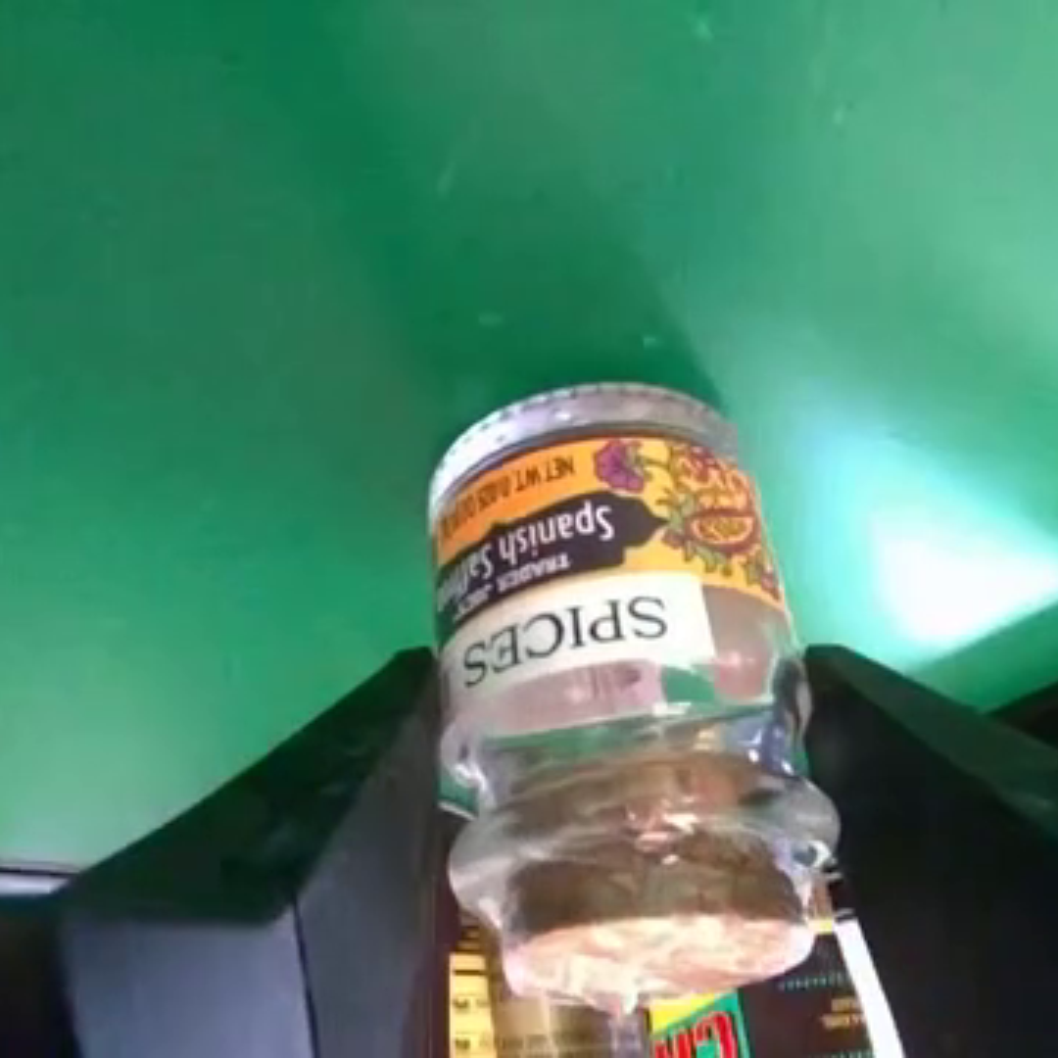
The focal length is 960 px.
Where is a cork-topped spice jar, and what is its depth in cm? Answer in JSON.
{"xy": [621, 703], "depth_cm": 9.0}
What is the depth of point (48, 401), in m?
0.112
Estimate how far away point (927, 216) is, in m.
0.099
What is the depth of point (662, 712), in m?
0.090
